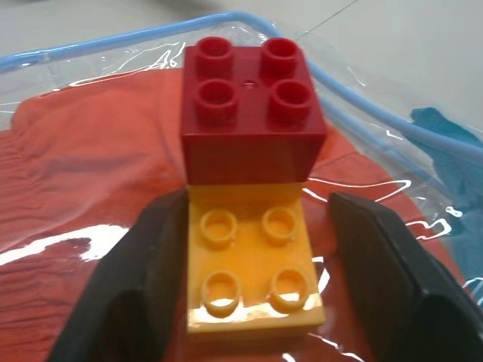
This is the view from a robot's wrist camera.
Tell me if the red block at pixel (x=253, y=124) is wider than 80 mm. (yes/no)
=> No
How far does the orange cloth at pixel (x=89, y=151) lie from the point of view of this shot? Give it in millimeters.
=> Roughly 107 mm
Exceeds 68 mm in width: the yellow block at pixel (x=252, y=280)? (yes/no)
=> No
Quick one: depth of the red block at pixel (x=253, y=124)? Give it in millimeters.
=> Roughly 71 mm
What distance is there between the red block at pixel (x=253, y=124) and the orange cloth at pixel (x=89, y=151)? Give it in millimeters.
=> Roughly 69 mm
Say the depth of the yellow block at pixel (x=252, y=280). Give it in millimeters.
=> Roughly 75 mm
